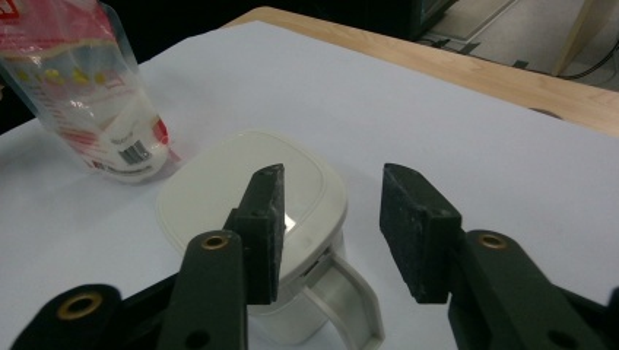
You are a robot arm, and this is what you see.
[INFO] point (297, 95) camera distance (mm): 386
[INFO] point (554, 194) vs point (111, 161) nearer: point (554, 194)
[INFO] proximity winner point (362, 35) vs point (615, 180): point (615, 180)
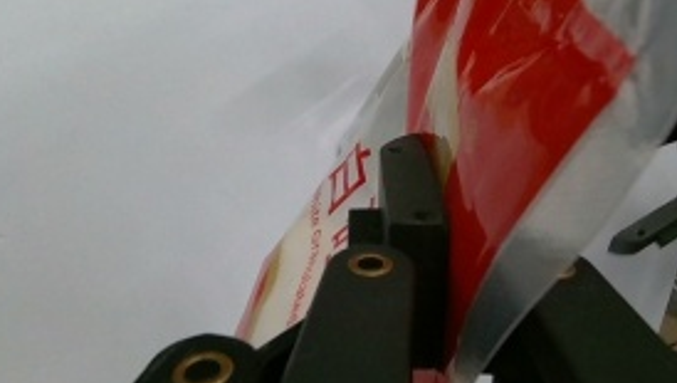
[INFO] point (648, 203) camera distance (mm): 456
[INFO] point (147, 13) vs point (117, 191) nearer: point (117, 191)
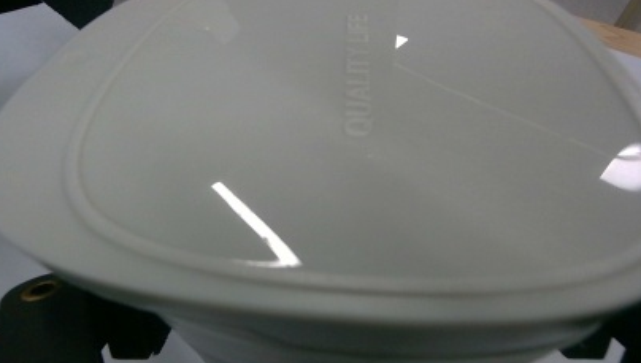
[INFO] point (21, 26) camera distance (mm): 309
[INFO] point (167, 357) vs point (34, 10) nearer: point (167, 357)
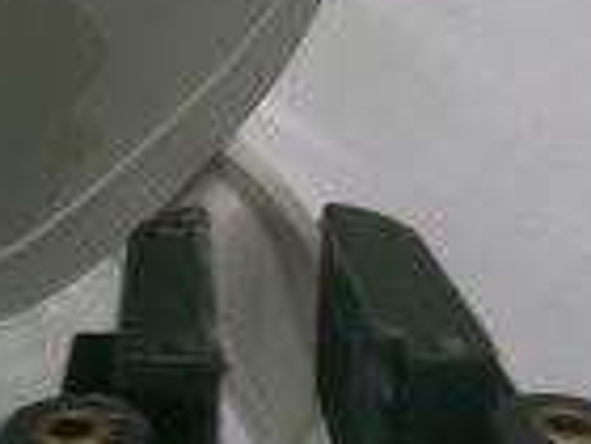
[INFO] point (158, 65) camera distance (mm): 89
